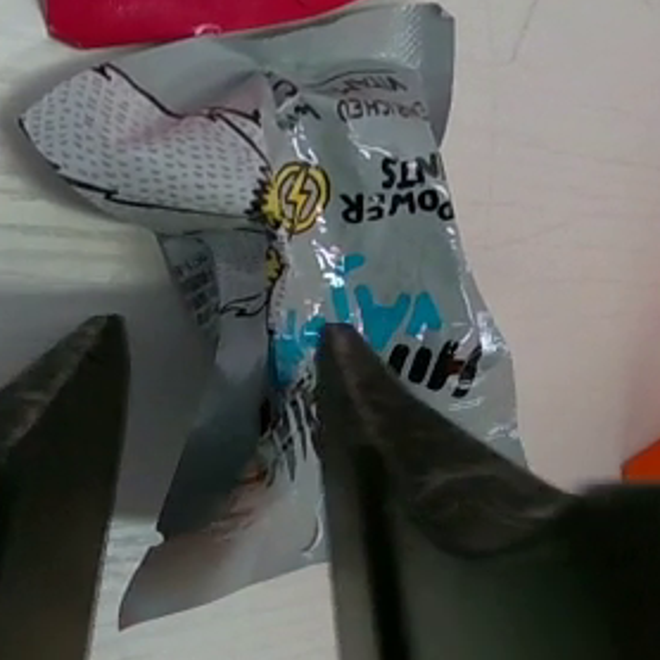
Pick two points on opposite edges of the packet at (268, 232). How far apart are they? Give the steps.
Real size ≈ 7.1 cm
Opposite edges: (230, 38), (320, 490)
Size in the image = √((320 - 230)² + (490 - 38)²) = 461 px
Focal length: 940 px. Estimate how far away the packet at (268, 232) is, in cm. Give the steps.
Depth = focal length × real size / size in the image = 940 × 7.1 / 461 = 14.5 cm
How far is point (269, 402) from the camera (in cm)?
13.5
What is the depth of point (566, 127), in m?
0.21
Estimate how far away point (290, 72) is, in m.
0.15
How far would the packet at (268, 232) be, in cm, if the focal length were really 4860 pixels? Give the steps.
Depth = focal length × real size / size in the image = 4860 × 7.1 / 461 = 74.9 cm
